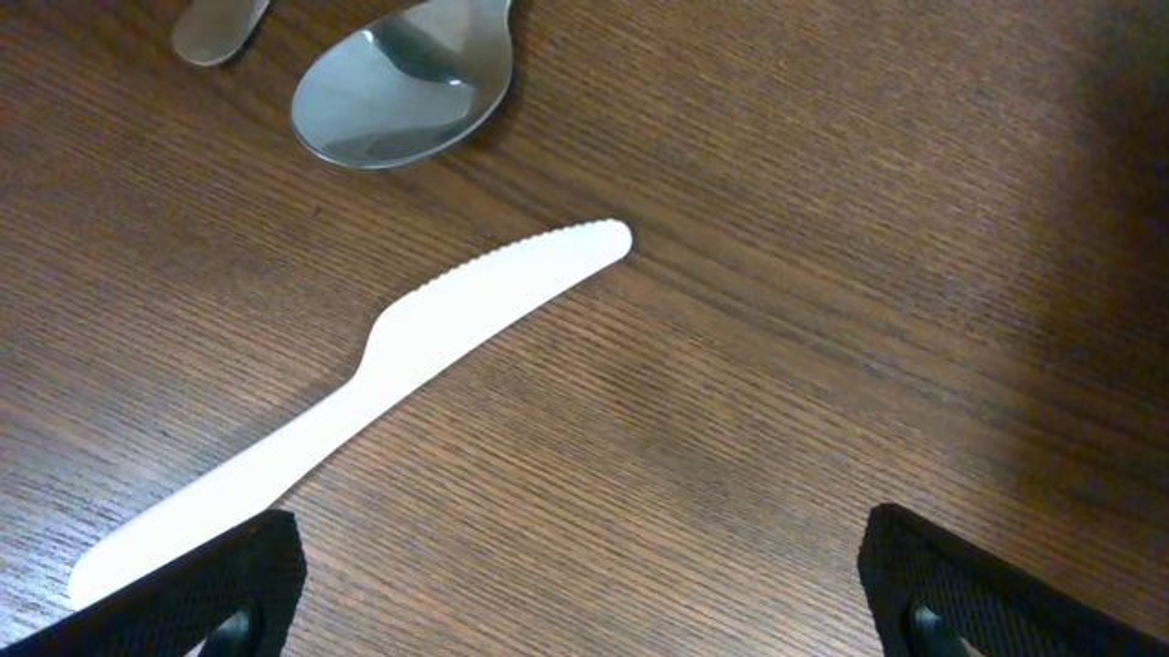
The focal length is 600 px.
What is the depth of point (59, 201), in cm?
16.6
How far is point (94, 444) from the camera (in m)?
0.162
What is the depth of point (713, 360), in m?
0.161
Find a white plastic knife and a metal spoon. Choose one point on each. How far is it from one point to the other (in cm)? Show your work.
White plastic knife: pixel (464, 307), depth ≈ 16.0 cm
Metal spoon: pixel (404, 88), depth ≈ 15.0 cm
Difference across the image ≈ 5.7 cm
Depth difference = 16.0 - 15.0 = 1.0 cm
Total distance = √(difference across the image² + depth difference²) = √(5.7² + 1.0²) = 5.8 cm
